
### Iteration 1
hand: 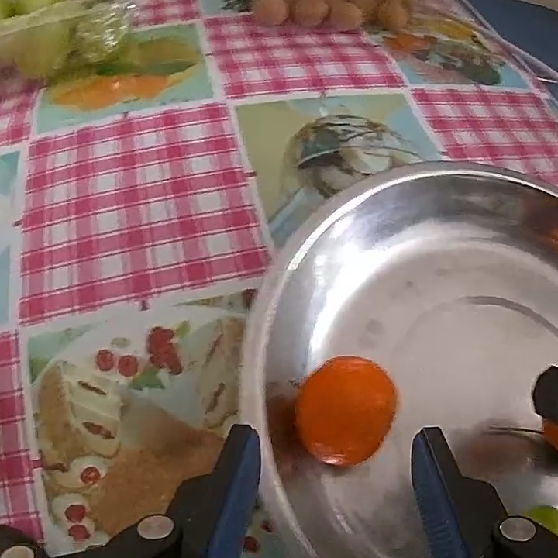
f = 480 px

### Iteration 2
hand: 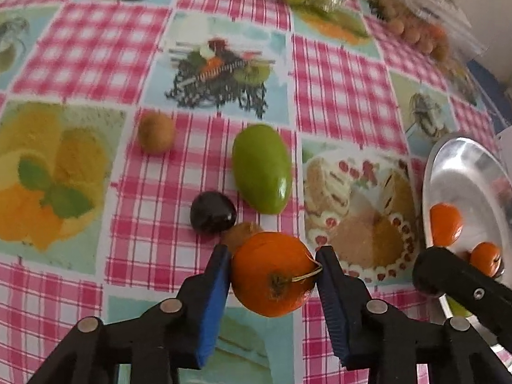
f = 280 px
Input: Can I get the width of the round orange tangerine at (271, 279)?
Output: about 4 cm
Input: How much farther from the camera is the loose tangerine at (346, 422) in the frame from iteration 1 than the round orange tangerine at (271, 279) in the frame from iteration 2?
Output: 5 cm
